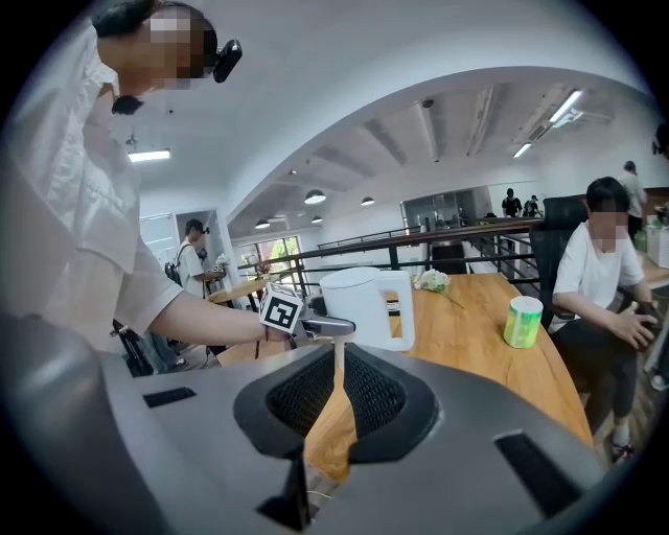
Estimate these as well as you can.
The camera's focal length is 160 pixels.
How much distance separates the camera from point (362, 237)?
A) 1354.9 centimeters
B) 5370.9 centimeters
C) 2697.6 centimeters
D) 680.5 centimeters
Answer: D) 680.5 centimeters
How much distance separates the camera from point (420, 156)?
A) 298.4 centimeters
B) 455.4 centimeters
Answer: B) 455.4 centimeters
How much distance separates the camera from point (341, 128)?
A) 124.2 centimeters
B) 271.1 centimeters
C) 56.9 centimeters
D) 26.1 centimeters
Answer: A) 124.2 centimeters
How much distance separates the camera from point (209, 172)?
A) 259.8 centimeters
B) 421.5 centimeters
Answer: A) 259.8 centimeters
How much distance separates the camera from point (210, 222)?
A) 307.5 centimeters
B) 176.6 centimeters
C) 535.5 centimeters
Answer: A) 307.5 centimeters
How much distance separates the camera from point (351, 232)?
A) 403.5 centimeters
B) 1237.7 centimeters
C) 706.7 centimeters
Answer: C) 706.7 centimeters
